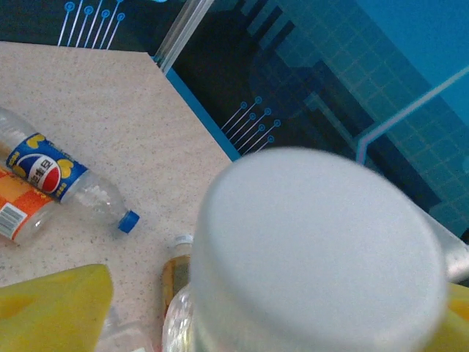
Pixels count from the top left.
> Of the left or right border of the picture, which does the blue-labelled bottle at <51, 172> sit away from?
Right.
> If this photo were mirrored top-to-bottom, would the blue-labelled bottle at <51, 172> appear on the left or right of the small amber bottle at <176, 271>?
Left.
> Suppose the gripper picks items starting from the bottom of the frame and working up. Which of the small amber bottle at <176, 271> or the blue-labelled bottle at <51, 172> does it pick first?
The small amber bottle.
